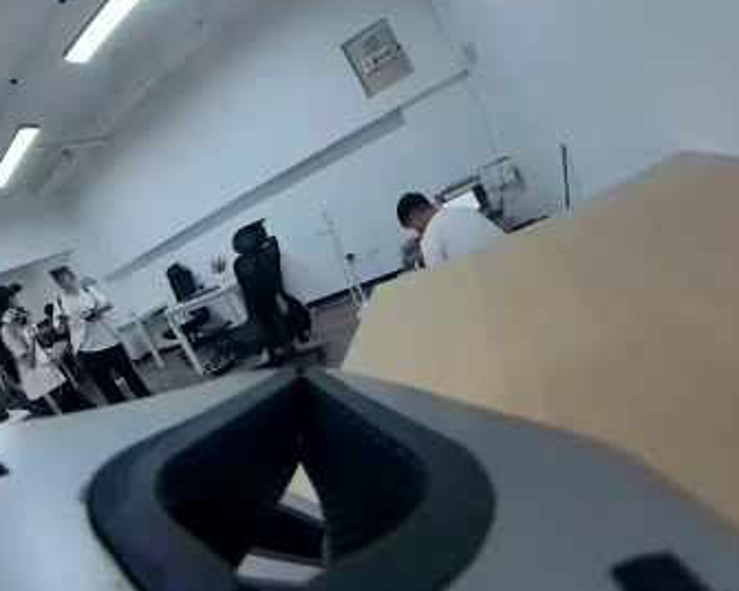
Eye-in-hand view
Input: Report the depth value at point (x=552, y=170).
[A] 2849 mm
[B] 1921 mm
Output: [B] 1921 mm
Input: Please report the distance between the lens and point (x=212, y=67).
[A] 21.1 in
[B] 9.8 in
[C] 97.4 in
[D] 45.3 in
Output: [C] 97.4 in
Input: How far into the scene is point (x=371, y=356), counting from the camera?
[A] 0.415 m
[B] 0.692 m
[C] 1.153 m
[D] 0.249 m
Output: [B] 0.692 m
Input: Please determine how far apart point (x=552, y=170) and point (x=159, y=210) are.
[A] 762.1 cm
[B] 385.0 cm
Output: [B] 385.0 cm
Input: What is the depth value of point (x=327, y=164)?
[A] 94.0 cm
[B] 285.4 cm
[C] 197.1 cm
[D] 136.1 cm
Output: [B] 285.4 cm
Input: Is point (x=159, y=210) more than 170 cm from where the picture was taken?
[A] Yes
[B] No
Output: [A] Yes
